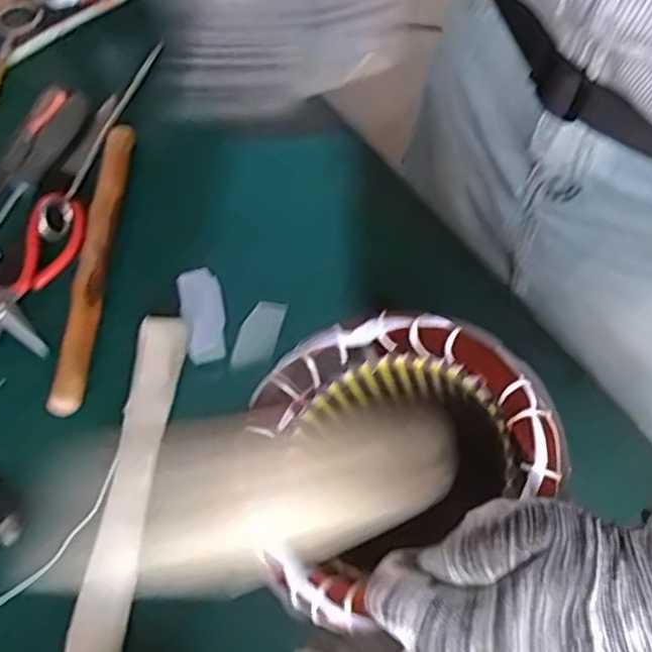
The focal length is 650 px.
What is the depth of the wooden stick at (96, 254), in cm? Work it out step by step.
Opposite edges: (124, 125), (61, 417)
Actual span ≈ 23.6 cm
Span in pixels = sqrt((124 - 61)^2 + (417 - 125)^2) = 299 px
Distance = focal length * actual span / span in pixels = 650 * 23.6 / 299 = 51.3 cm
